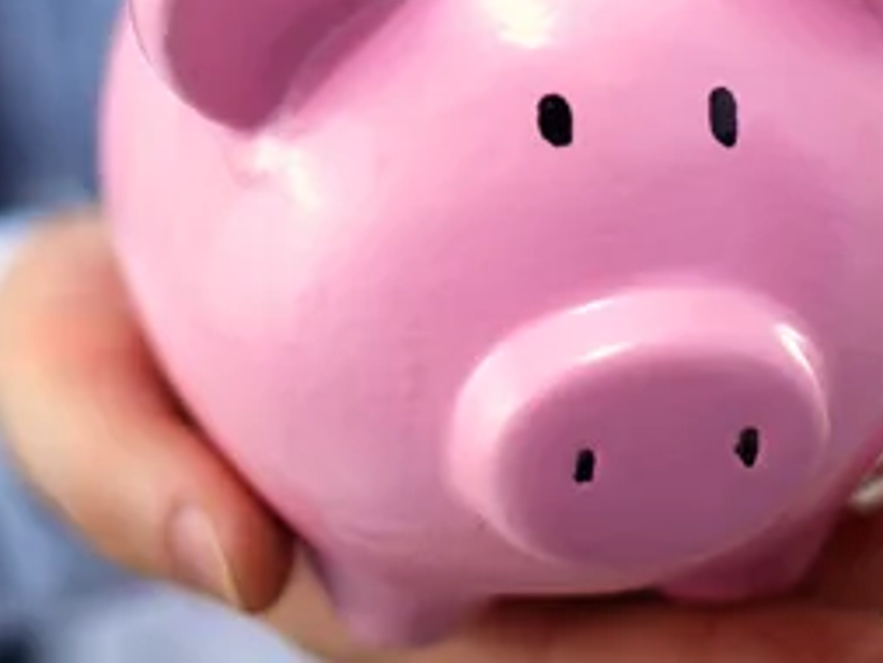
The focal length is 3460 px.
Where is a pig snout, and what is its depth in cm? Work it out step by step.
Position in the image: (640, 430)
Opposite edges: (451, 465), (821, 396)
Size in the image = √((821 − 451)² + (465 − 396)²) = 376 px
Actual size ≈ 5.9 cm
Depth = focal length × actual size / size in the image = 3460 × 5.9 / 376 = 54.3 cm
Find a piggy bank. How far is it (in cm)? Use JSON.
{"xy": [556, 151], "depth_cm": 54.0}
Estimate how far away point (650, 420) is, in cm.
54.1
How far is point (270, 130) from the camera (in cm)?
56.0
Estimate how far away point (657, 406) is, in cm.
53.9
